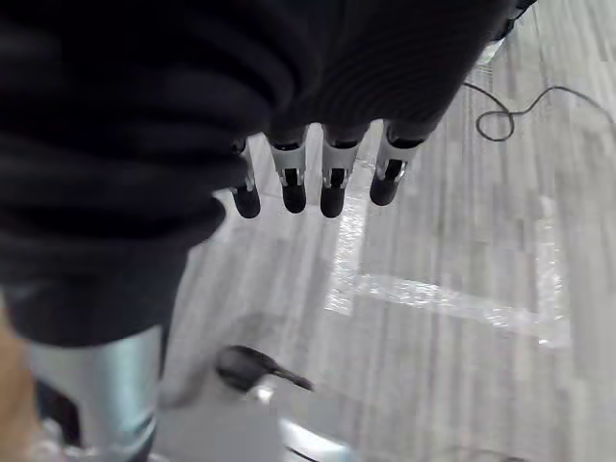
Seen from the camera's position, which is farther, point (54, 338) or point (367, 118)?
point (367, 118)

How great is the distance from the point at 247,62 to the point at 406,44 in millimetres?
43

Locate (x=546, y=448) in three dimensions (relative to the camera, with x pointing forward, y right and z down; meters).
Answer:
(0.554, 0.466, 0.373)

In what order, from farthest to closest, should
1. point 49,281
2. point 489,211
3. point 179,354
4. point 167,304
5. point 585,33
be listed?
point 585,33 > point 489,211 > point 179,354 > point 167,304 > point 49,281

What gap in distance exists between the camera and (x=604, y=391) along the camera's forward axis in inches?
23.28

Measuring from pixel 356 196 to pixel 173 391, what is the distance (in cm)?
54.6

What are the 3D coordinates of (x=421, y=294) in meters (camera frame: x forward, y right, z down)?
(0.635, 0.265, 0.099)

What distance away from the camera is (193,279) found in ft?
2.030

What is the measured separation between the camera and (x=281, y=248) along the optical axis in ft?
2.140

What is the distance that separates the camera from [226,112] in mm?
61

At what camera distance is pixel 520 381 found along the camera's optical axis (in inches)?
23.17

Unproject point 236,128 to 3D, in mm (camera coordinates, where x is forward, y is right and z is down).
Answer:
(67, -13, -26)

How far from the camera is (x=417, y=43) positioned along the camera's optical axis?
74mm

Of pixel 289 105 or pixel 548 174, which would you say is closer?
pixel 289 105

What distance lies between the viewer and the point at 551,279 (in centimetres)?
66.5

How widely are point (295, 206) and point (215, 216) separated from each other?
5.16 inches

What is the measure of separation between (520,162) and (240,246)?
73.3 centimetres

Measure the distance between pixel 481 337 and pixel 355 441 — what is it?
32.3cm

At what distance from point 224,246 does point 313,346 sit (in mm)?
274

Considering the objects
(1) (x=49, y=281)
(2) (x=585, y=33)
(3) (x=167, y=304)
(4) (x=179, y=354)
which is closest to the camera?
(1) (x=49, y=281)

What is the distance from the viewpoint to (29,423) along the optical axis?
0.389m

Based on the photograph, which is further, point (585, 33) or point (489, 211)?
point (585, 33)

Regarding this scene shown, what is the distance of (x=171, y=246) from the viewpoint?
2.55 inches
